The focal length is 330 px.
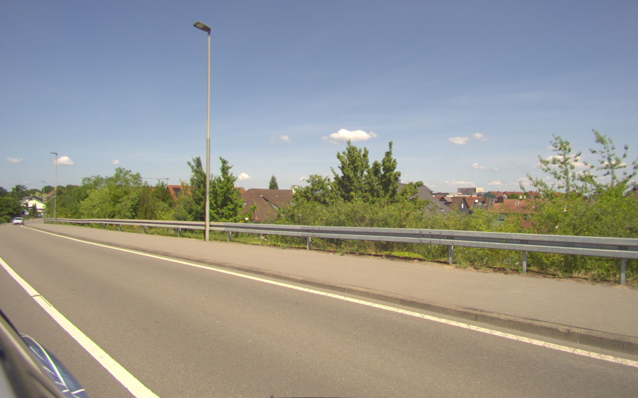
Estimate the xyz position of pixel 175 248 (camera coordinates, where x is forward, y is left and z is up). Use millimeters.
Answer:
(10926, 4579, -1640)

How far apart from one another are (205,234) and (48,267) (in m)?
7.13

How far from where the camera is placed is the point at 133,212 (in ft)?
74.8

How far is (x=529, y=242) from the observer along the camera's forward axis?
5.90 m

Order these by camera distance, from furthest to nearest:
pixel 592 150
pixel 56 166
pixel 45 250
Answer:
pixel 56 166 → pixel 45 250 → pixel 592 150

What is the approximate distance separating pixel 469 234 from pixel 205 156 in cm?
973

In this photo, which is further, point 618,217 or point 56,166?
point 56,166

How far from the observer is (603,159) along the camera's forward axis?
33.2 ft

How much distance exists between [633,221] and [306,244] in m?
7.43

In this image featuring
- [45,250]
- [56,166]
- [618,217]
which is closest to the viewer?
[618,217]

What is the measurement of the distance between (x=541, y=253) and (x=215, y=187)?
12.6m

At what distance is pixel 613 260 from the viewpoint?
6.17 metres

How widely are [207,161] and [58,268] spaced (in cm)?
592

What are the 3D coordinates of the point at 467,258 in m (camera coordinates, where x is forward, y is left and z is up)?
(8.68, -4.00, -1.54)

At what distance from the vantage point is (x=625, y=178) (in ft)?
26.0

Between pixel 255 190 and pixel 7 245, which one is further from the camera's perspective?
pixel 255 190

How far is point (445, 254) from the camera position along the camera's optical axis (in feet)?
25.9

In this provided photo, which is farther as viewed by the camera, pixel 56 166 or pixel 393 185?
pixel 56 166

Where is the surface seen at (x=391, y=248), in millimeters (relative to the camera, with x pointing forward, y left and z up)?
(8581, -2011, -1289)

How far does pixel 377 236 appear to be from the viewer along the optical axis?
782 cm

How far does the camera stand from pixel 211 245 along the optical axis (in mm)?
11297

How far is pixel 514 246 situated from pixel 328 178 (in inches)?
438

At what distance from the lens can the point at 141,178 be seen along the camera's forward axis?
28.3 metres
